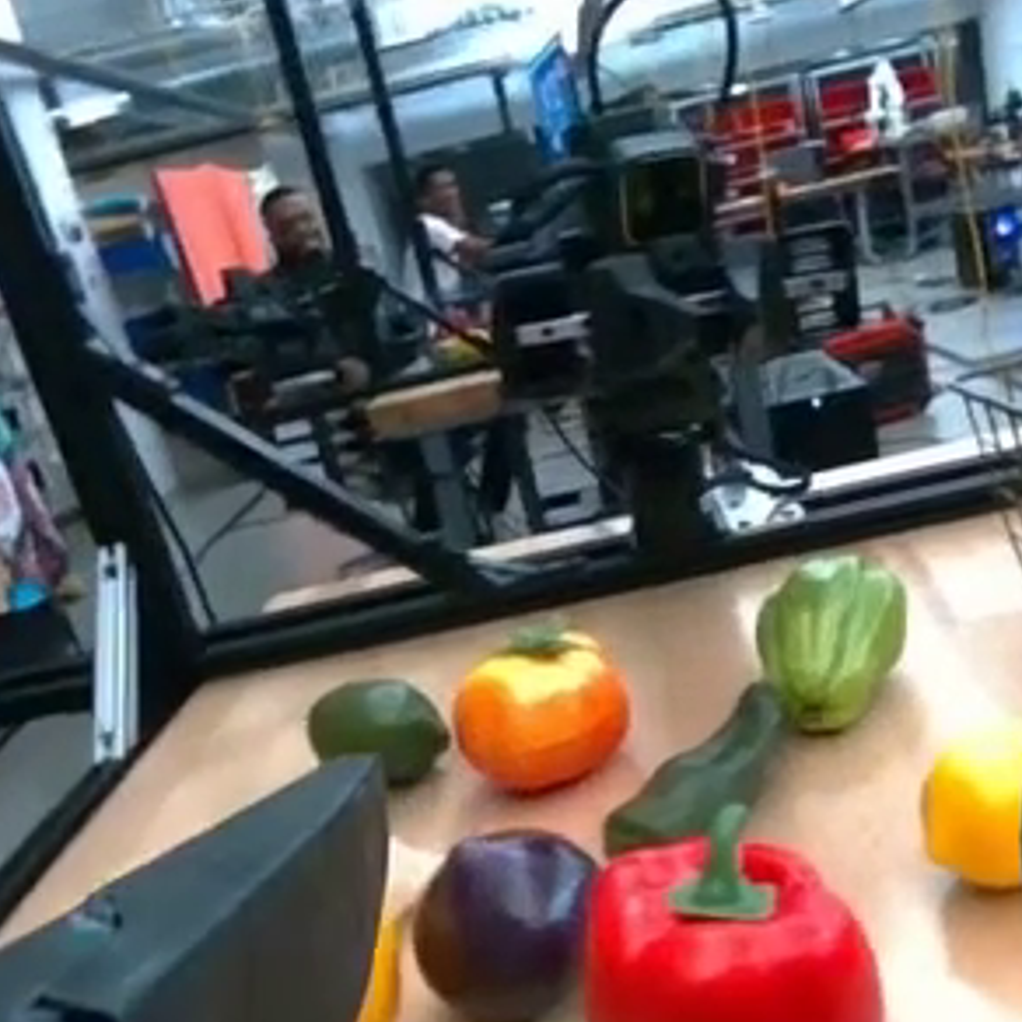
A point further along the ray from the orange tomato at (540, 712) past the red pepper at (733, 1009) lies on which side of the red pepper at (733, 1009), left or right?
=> right
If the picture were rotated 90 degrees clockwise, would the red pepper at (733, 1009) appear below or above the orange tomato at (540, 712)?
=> below
